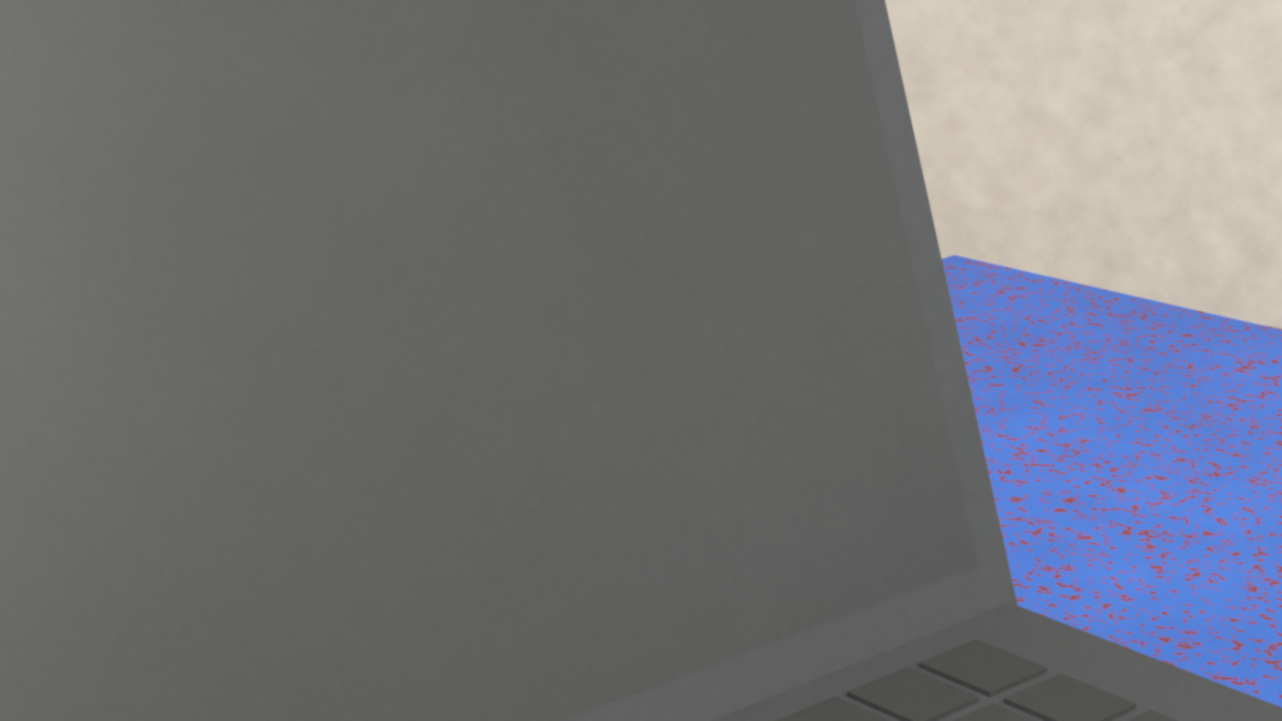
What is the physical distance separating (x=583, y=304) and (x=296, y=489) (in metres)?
0.065

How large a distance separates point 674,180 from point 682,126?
1.0cm

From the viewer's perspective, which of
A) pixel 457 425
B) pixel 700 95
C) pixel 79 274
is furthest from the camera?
pixel 700 95

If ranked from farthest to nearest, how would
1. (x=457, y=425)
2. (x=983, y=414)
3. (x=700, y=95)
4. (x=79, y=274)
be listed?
(x=983, y=414) > (x=700, y=95) > (x=457, y=425) > (x=79, y=274)

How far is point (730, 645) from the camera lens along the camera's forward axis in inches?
16.11

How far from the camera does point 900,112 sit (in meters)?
0.455

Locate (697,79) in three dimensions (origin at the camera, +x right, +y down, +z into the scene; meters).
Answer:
(0.010, -0.049, 0.421)

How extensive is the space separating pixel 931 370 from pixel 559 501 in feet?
0.309

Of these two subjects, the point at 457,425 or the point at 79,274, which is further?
the point at 457,425

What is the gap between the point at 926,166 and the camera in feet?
11.568

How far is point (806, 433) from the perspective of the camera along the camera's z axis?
1.402 feet

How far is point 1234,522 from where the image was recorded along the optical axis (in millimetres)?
537

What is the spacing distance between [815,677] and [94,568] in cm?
14.0

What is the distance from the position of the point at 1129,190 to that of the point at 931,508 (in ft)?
9.861

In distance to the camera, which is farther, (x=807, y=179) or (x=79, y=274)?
(x=807, y=179)

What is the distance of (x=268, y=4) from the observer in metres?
0.364

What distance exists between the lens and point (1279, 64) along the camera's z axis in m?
3.222

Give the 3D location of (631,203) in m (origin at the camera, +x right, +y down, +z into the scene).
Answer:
(-0.002, -0.026, 0.407)

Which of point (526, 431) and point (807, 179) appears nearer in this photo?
point (526, 431)

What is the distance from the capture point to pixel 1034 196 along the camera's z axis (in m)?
3.450

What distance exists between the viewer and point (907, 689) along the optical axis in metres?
0.417

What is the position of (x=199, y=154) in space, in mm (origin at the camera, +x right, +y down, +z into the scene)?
(-64, -30, 353)

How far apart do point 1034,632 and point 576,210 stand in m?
0.121
